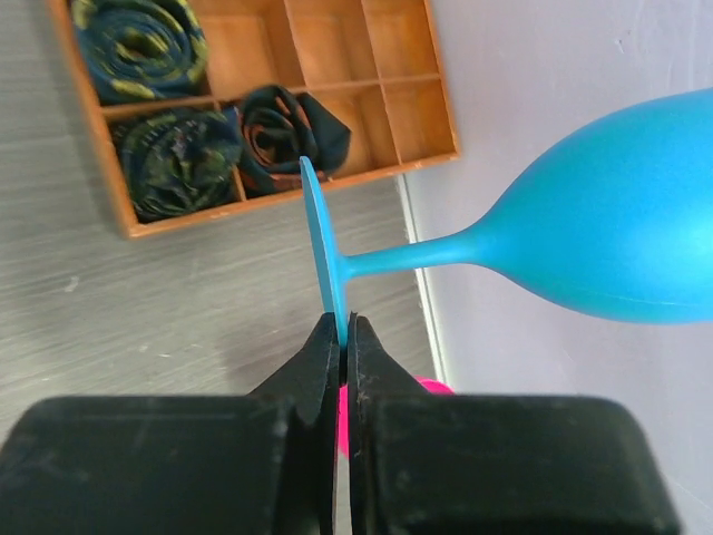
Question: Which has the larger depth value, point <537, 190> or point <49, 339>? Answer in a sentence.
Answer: Of the two, point <537, 190> and point <49, 339>, the farther is point <49, 339>.

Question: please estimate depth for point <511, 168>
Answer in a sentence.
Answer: From the viewpoint of this photo, point <511, 168> is 0.445 metres away.

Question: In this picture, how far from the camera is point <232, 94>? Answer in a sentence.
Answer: The photo places point <232, 94> at a depth of 0.390 metres.

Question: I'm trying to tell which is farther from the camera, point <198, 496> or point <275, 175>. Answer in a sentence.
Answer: Given point <198, 496> and point <275, 175>, the farther one from the lens is point <275, 175>.

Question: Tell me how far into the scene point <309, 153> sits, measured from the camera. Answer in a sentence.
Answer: Point <309, 153> has a depth from the camera of 0.368 metres.

